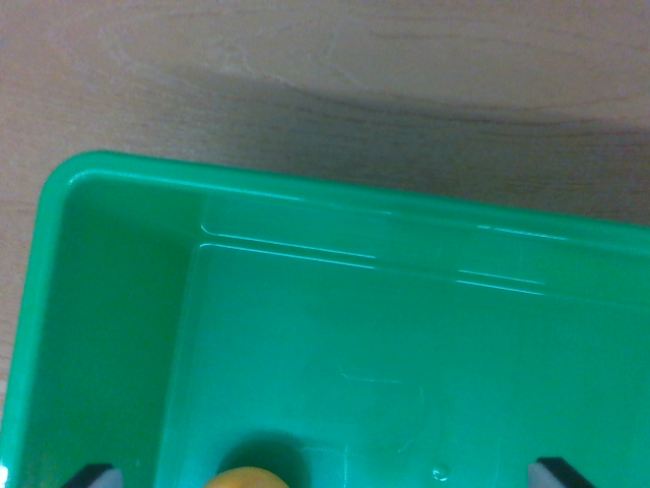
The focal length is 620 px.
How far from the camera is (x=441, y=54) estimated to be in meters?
0.381

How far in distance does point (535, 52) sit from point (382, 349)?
0.202 metres

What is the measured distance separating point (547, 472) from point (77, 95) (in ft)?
1.215

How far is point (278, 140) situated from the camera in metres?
0.389

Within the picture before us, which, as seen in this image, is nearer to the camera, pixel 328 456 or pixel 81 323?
pixel 81 323

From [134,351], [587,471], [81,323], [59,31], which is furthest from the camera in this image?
[59,31]

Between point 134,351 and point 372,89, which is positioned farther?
point 372,89

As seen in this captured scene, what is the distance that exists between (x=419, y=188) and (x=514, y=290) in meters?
0.083

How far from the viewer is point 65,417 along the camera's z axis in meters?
0.289

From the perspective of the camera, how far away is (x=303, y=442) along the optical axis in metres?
0.381

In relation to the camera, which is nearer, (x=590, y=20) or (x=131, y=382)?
(x=131, y=382)

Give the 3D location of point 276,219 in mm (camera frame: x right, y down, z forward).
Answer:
(-26, -16, 306)

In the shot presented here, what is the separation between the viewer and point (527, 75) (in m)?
0.377

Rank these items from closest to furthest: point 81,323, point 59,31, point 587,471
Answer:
point 81,323, point 587,471, point 59,31

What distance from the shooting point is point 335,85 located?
38.6 centimetres

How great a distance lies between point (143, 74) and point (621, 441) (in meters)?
0.366

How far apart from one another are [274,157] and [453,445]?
0.207 metres

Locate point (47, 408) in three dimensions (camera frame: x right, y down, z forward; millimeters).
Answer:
(-124, 69, 275)

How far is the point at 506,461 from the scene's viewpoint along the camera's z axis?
1.221ft

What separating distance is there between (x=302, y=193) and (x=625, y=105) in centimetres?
23.0

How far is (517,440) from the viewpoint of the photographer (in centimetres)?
37.2

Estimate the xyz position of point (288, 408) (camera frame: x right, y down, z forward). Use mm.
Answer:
(-25, 96, 382)

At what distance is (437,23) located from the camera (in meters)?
0.381
